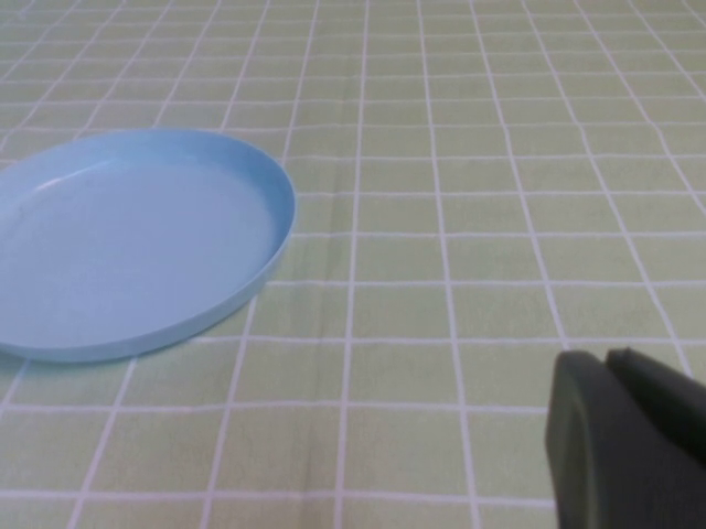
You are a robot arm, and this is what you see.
1. Assess if the surface at (534, 219) is at a larger distance from the camera than the surface at (325, 130).
no
2. Assess if the surface at (301, 278) is at a larger distance from the camera than the surface at (259, 137).
no
3. Assess if the surface at (127, 197) is at a larger distance from the camera than the surface at (404, 127).
no
4. Need depth of the surface at (616, 266) from the camera. Roughly is fine.
approximately 36cm
5. How far is it from the surface at (301, 278) over to the surface at (534, 219)? Roughly is fine.
approximately 14cm
